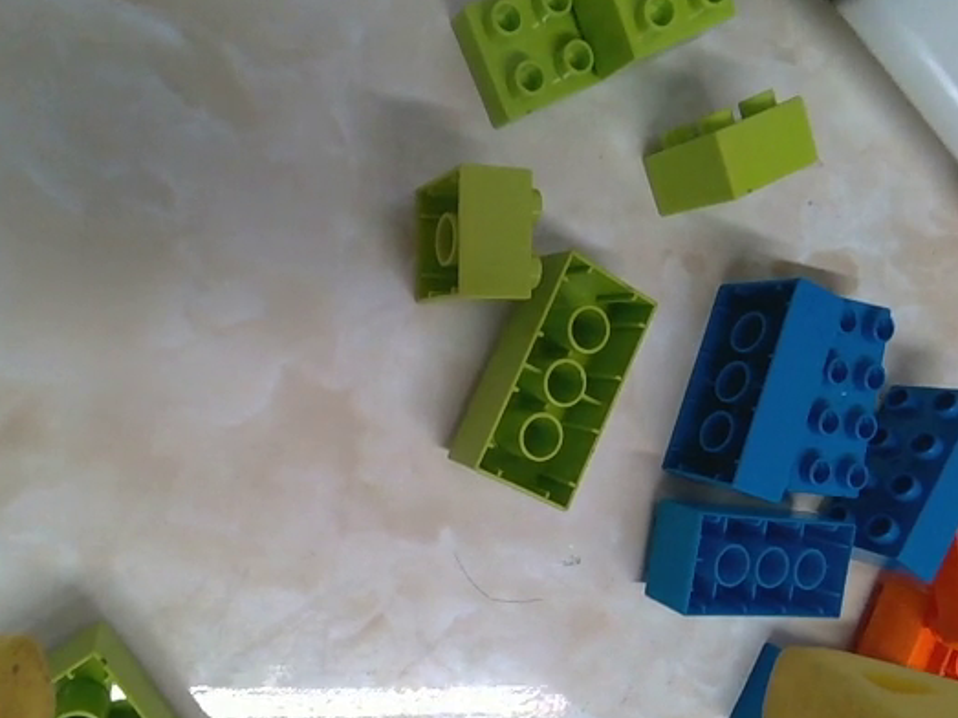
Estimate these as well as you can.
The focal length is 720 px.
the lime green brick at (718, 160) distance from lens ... 19.4 centimeters.
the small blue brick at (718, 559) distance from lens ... 21.6 centimeters.
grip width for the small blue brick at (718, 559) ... 3.4 centimeters.
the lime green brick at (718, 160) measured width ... 2.4 centimeters.
